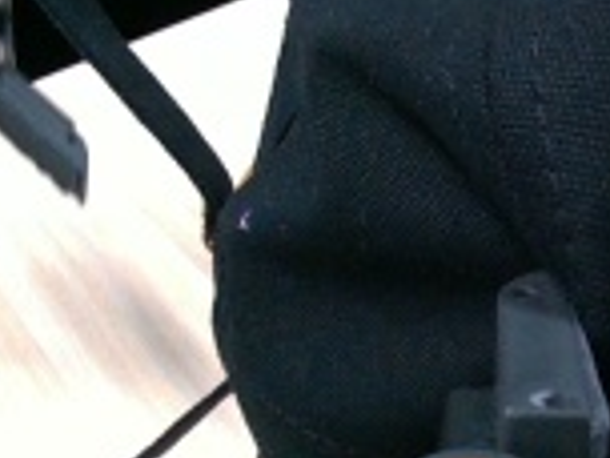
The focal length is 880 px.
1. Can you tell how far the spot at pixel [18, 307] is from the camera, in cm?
48.6 cm.
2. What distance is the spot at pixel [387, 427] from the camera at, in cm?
12.3 cm.
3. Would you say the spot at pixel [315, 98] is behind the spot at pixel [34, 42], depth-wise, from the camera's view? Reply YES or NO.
NO.
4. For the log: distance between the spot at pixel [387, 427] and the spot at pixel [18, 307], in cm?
39.4 cm.
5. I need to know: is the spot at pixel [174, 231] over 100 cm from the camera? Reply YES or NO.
NO.
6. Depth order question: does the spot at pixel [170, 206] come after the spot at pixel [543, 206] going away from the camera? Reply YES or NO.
YES.
